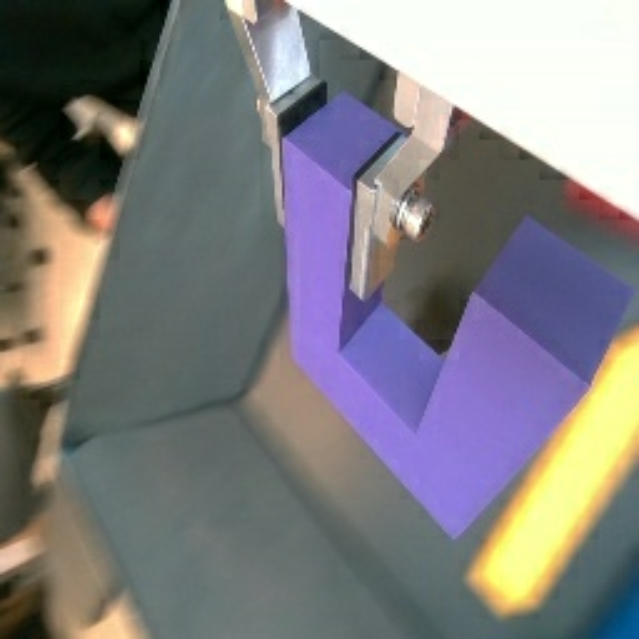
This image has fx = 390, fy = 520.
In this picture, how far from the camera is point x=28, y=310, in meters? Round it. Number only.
2.18
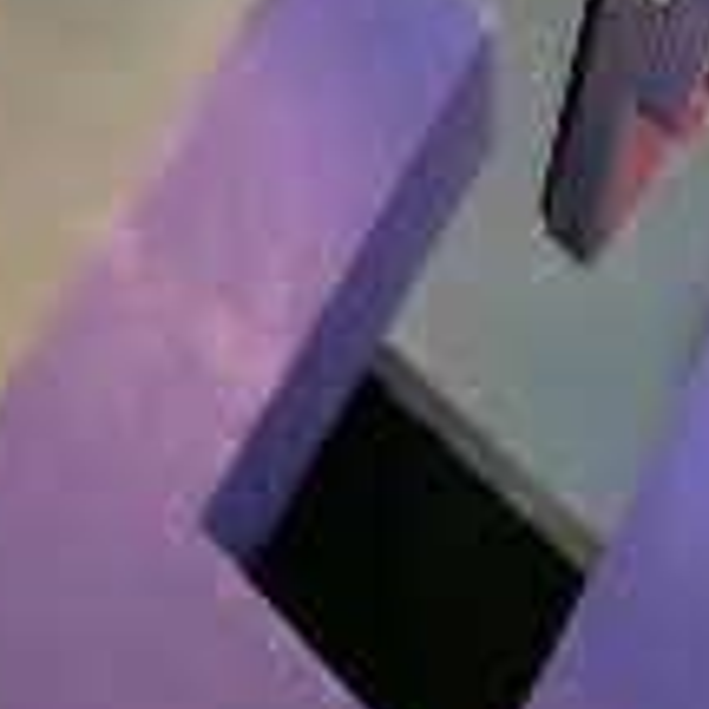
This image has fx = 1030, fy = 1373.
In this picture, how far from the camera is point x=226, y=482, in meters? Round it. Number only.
0.13
